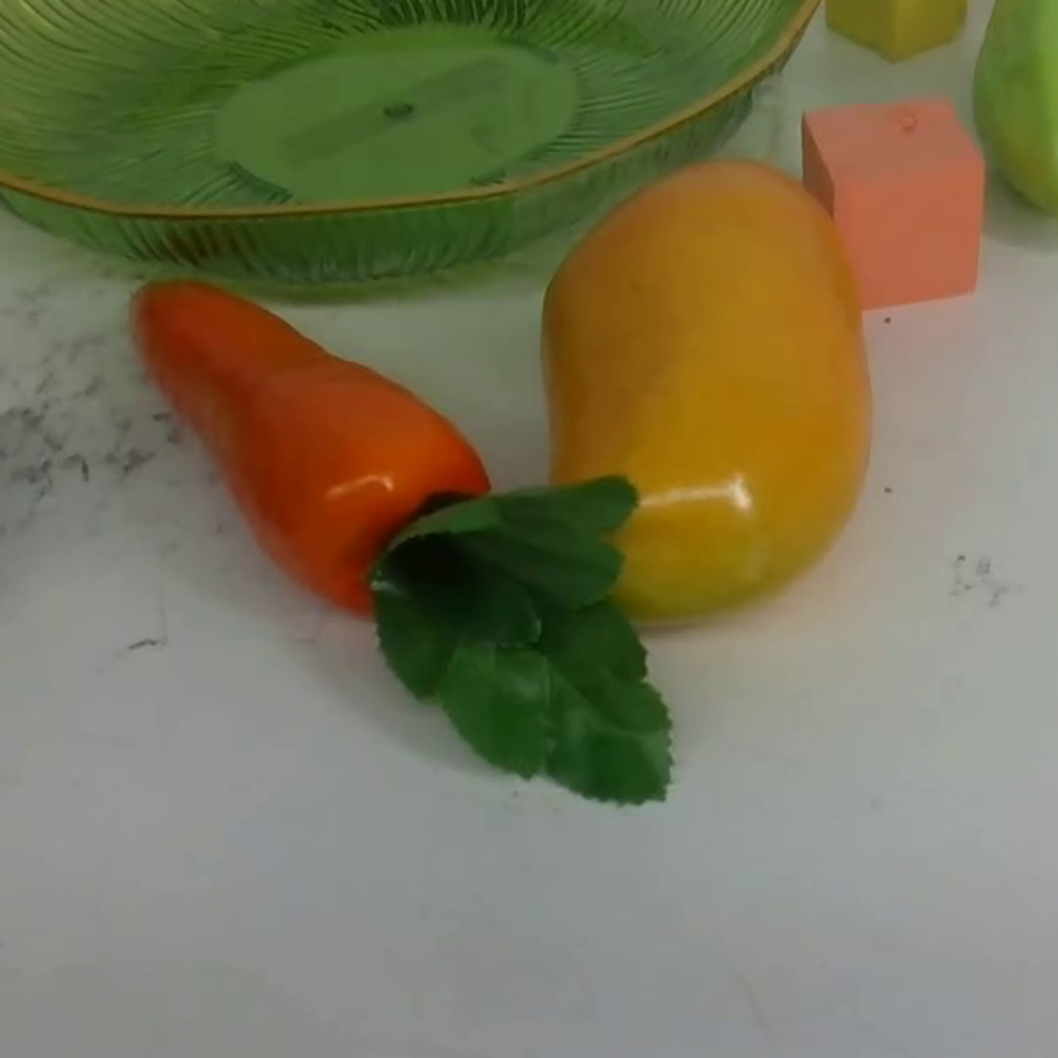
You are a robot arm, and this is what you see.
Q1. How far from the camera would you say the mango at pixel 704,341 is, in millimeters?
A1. 294 mm

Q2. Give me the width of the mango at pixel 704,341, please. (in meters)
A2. 0.061 m

